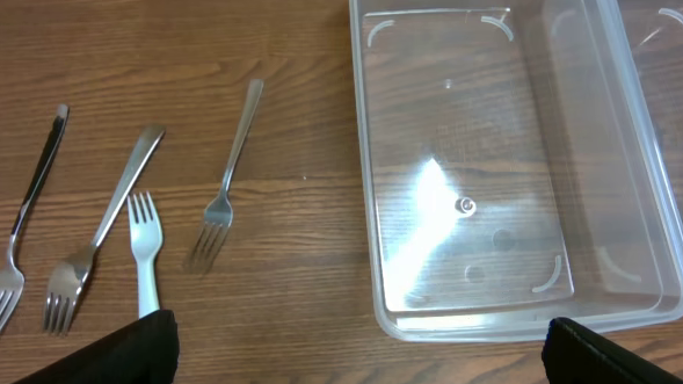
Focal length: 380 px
Q: Suppose the image is cut in two down the middle and only the right piece is saved. Is the silver handle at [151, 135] in the saved piece?
[A] no
[B] yes
A: A
Q: Which direction, right or left, would a camera pan that heads away from the silver handle?
[A] right
[B] left
A: A
